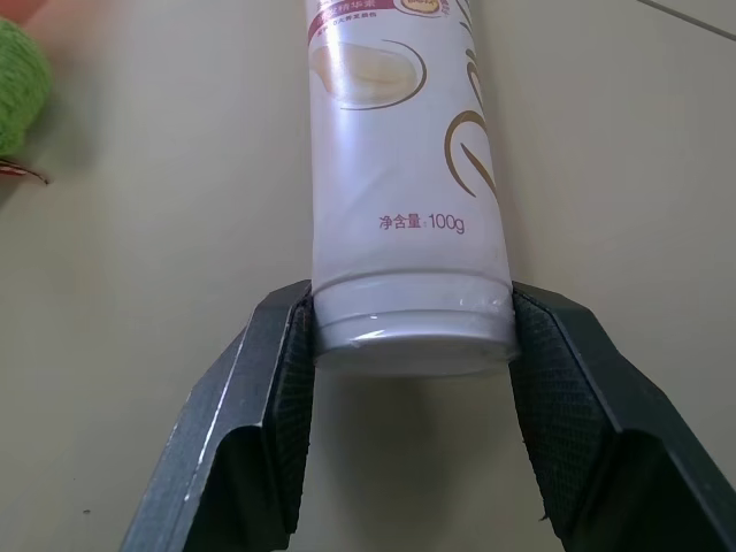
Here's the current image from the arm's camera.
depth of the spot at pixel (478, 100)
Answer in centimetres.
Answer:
10.7
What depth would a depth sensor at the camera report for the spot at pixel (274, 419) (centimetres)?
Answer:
6.1
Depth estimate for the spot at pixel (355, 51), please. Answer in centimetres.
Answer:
10.1
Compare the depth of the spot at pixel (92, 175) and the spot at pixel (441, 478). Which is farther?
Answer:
spot at pixel (92, 175)
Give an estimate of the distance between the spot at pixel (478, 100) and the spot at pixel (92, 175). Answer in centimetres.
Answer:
12.0
